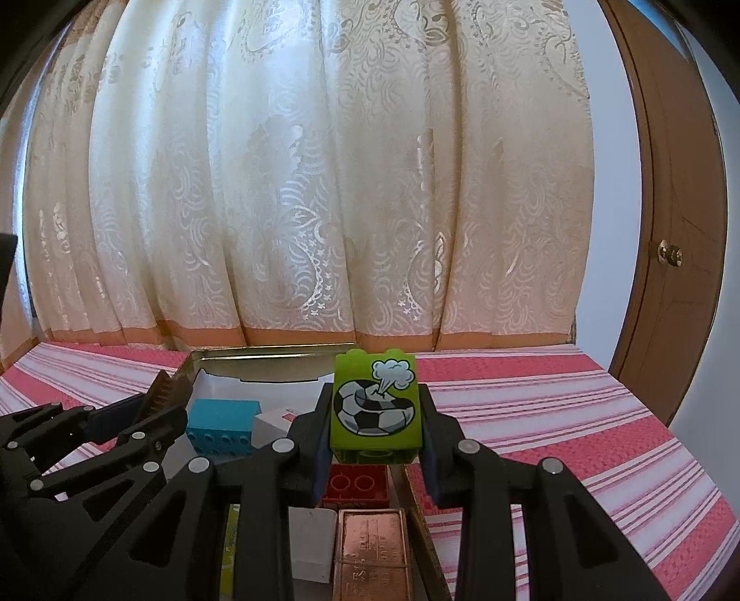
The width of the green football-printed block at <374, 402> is 3 cm.
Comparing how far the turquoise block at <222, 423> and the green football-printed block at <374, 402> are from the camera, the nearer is the green football-printed block.
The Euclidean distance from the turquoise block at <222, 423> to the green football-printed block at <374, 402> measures 17 cm.
